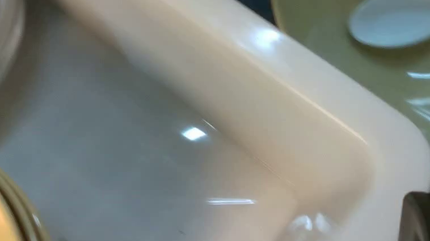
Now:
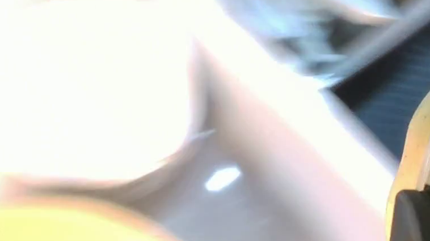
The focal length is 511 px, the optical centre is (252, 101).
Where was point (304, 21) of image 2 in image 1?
out of view
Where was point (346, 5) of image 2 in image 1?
out of view
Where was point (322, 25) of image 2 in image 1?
out of view
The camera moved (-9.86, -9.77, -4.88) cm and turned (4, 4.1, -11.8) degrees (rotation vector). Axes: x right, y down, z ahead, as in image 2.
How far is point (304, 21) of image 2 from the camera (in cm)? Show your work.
Same point in image 1: out of view, so can't triangulate
Depth ~ 44.4 cm
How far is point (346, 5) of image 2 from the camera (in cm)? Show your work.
Same point in image 1: out of view, so can't triangulate
Depth ~ 44.6 cm
